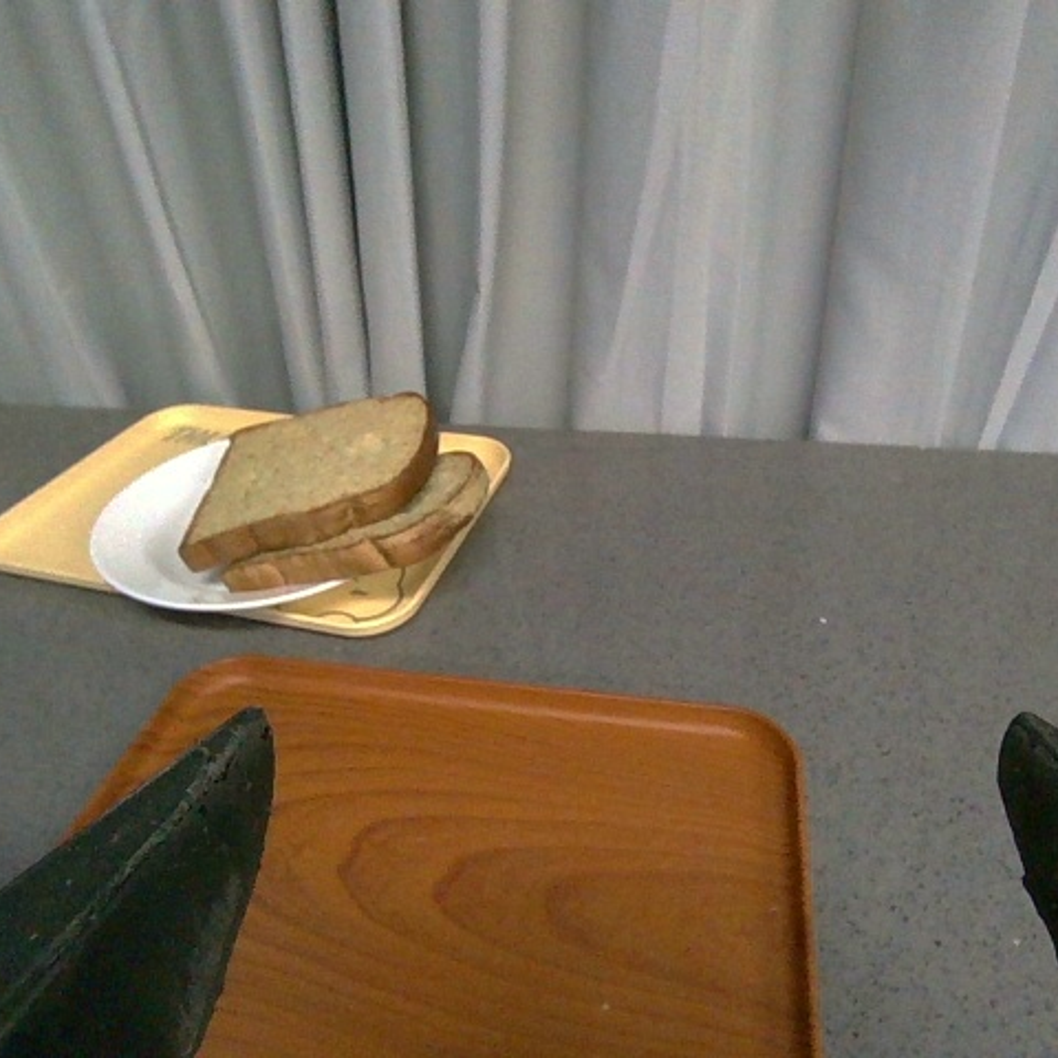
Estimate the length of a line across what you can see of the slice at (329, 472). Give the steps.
True size ~ 14.1 cm
Edges: (199, 505), (435, 446)
Apparent size = sqrt((435 - 199)**2 + (505 - 446)**2) = 243 px
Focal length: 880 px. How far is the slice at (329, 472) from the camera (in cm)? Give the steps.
Depth = focal length * true size / apparent size = 880 * 14.1 / 243 = 51.1 cm
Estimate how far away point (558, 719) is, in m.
0.436
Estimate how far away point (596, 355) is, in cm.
65.1
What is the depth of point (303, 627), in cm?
50.0
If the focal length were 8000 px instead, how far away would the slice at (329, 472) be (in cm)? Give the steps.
Depth = focal length * true size / apparent size = 8000 * 14.1 / 243 = 464.2 cm
